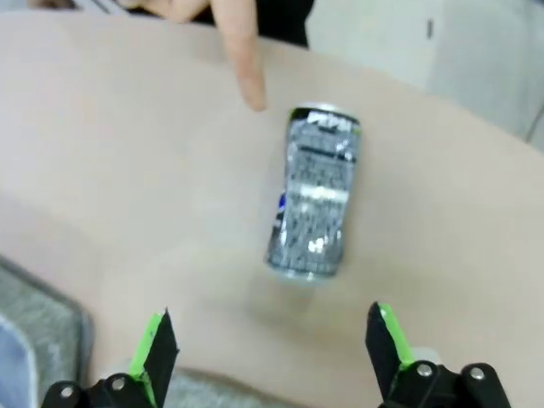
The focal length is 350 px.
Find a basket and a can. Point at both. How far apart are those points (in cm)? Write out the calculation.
Basket: pixel (1, 315), depth ≈ 22.3 cm
Can: pixel (315, 203), depth ≈ 21.8 cm
Gap across the image ≈ 25.1 cm
Depth gap = 22.3 − 21.8 = 0.5 cm
Distance = √(gap across the image² + depth gap²) = √(25.1² + 0.5²) = 25.1 cm
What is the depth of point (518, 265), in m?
0.23
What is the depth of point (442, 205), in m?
0.24
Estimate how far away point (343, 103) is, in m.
0.26
